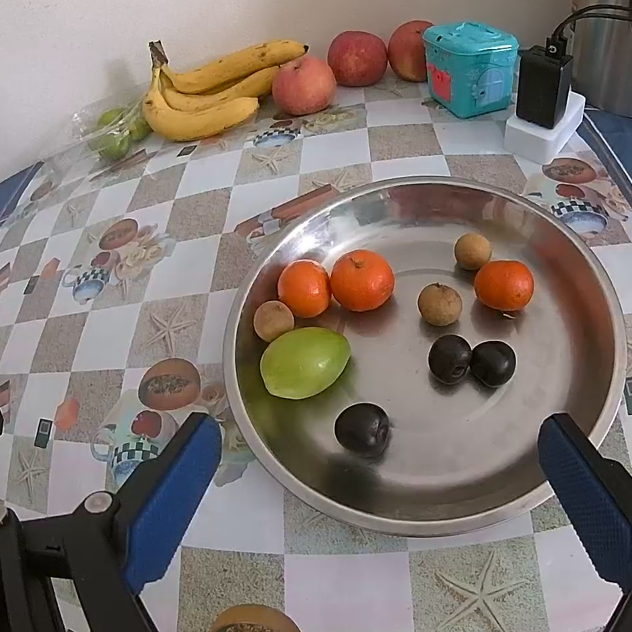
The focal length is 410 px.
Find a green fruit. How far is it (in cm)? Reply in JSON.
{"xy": [303, 361], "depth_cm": 21.7}
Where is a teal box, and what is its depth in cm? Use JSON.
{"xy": [469, 56], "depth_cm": 31.9}
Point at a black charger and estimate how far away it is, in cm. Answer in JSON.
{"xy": [542, 65], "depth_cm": 27.2}
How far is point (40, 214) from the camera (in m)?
0.407
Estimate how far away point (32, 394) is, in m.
0.259
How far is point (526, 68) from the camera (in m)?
0.283
